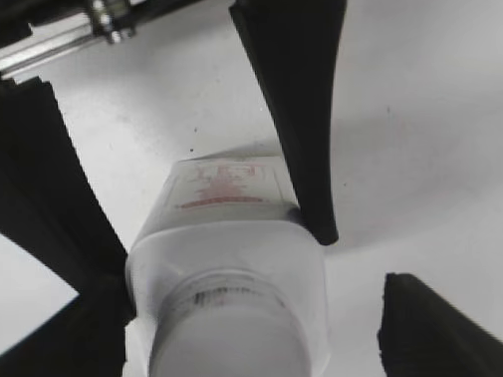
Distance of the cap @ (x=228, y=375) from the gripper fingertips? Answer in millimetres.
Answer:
16
